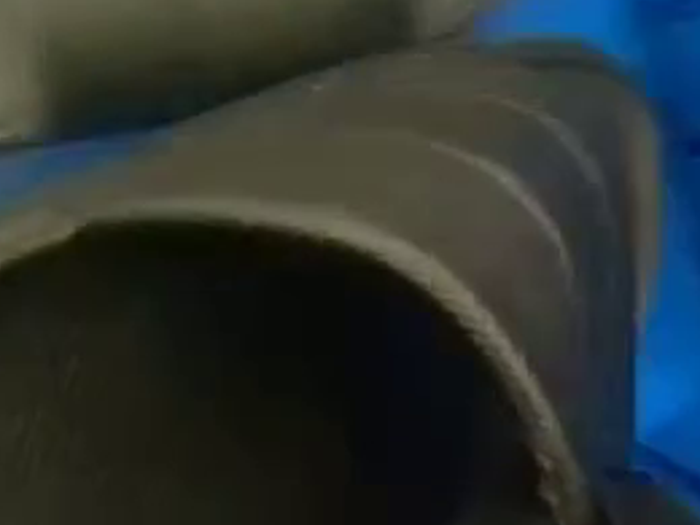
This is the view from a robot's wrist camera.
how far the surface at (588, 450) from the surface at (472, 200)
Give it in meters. Looks like 0.032 m.
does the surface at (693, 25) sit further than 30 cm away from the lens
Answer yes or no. no
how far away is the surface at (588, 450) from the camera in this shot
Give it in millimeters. 90 mm or so.
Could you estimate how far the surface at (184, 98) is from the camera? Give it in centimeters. Around 16.2 cm.
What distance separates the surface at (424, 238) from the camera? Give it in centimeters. Around 9.0 cm.
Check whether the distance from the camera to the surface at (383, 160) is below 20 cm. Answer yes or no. yes
